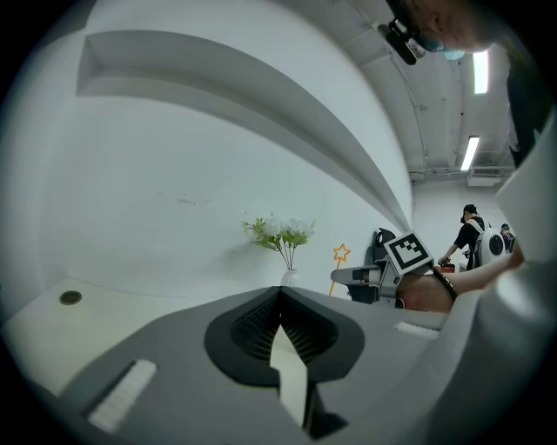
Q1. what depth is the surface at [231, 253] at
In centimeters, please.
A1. 38.9 centimeters

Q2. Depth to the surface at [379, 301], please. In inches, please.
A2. 7.1 inches

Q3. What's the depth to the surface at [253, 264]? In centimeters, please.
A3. 43.3 centimeters

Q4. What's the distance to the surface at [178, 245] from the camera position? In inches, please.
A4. 12.0 inches

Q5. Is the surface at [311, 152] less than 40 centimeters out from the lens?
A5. no

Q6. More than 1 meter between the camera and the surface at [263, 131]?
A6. no

